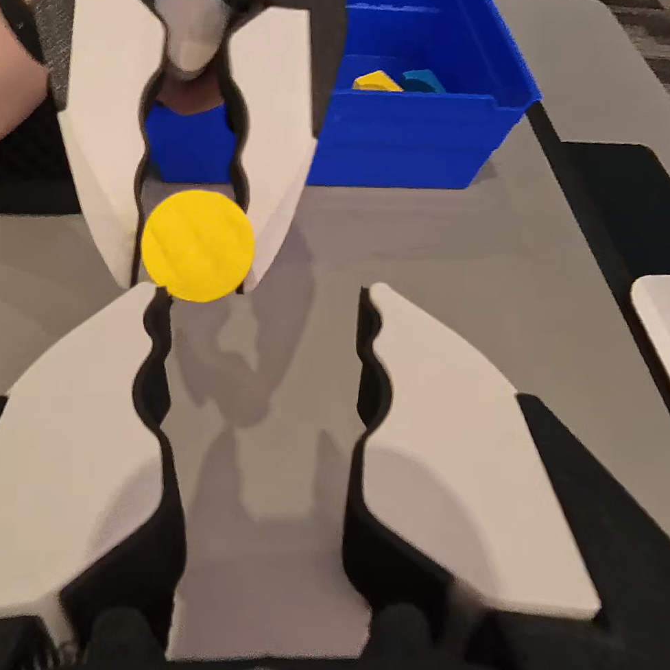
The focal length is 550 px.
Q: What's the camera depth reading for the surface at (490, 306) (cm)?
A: 43.9 centimetres
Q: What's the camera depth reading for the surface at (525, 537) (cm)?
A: 7.4 centimetres
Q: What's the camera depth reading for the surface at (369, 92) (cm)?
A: 38.1 centimetres
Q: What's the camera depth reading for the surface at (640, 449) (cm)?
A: 40.3 centimetres
